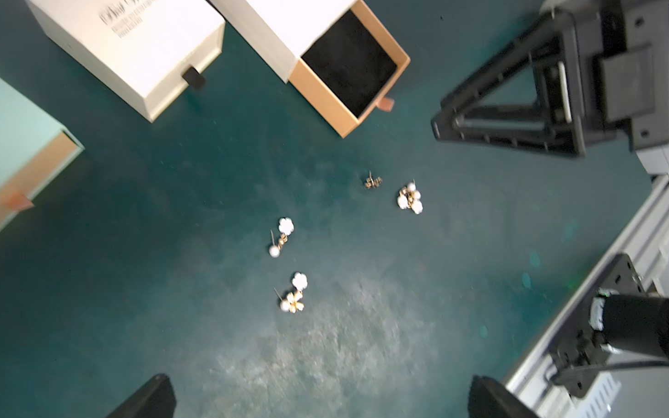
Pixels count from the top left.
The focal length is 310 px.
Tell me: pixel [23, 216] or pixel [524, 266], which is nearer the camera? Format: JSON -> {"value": "pixel [23, 216]"}
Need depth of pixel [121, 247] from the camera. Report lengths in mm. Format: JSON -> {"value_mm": 196}
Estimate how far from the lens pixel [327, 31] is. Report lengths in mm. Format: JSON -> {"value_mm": 265}
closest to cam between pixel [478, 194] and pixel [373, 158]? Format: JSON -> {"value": "pixel [373, 158]"}
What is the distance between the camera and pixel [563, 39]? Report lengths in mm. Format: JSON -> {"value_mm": 150}
